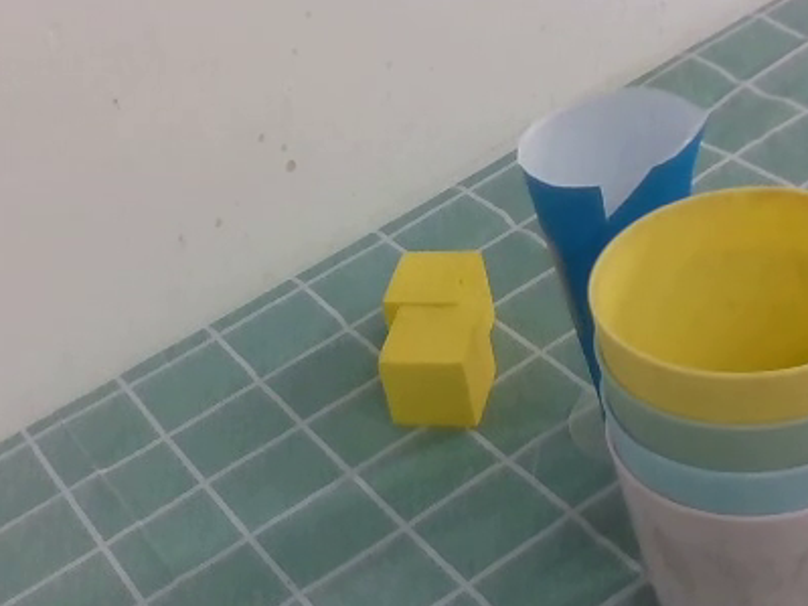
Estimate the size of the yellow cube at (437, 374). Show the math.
True size ≈ 4.8 cm
Edge pixels: (437, 309), (437, 426)
Size in the image = 426 − 309 = 117 px
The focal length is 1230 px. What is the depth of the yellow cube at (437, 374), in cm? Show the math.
Distance = focal length × true size / size in the image = 1230 × 4.8 / 117 = 50.5 cm
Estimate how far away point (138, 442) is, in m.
0.547
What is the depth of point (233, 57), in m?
0.538
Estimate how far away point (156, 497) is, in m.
0.518
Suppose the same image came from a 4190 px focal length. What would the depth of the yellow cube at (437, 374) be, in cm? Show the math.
Distance = focal length × true size / size in the image = 4190 × 4.8 / 117 = 171.9 cm
